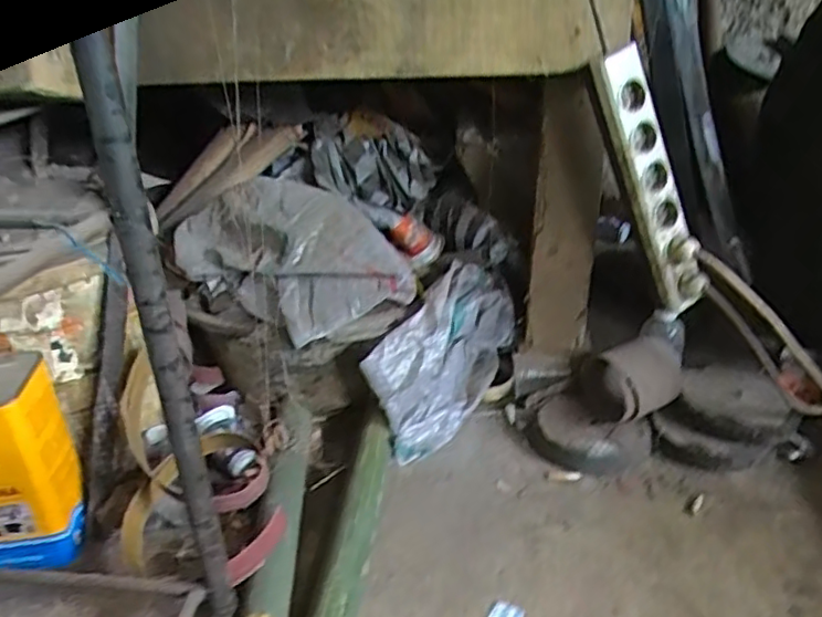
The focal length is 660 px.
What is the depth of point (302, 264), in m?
0.852
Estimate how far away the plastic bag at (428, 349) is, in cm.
97.5
